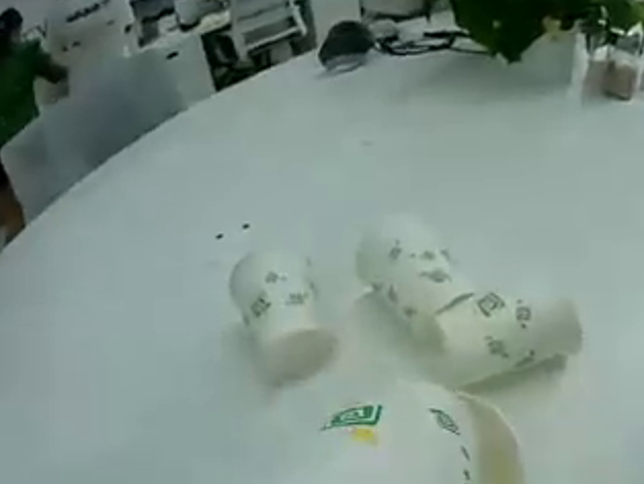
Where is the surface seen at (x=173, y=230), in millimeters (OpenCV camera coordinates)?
(-202, -23, 564)

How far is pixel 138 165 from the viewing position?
81.0 cm

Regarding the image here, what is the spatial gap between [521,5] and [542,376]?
576 millimetres

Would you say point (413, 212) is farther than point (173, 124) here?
No

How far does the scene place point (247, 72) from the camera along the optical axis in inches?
118.42

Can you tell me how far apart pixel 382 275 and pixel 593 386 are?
0.582ft

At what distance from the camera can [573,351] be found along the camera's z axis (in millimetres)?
252

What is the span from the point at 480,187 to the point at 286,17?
282.4 centimetres

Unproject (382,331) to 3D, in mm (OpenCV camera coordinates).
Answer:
(48, 72, 343)

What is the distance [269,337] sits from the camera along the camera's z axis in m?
0.305

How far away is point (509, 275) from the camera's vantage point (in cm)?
35.0

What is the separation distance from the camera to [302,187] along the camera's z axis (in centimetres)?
54.5

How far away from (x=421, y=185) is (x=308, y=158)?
18.4cm

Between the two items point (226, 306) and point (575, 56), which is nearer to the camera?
point (226, 306)

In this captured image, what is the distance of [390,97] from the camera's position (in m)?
0.719

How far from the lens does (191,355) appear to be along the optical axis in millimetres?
385

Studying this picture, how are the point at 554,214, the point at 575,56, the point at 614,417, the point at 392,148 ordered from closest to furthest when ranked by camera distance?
the point at 614,417, the point at 554,214, the point at 392,148, the point at 575,56

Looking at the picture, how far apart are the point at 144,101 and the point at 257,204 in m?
0.595

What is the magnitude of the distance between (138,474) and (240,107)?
725 millimetres

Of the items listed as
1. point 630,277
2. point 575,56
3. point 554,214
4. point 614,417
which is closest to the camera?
point 614,417

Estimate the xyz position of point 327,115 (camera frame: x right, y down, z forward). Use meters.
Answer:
(-0.002, -0.210, 0.710)

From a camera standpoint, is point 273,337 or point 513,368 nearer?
point 513,368

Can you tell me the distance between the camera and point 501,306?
0.835 feet
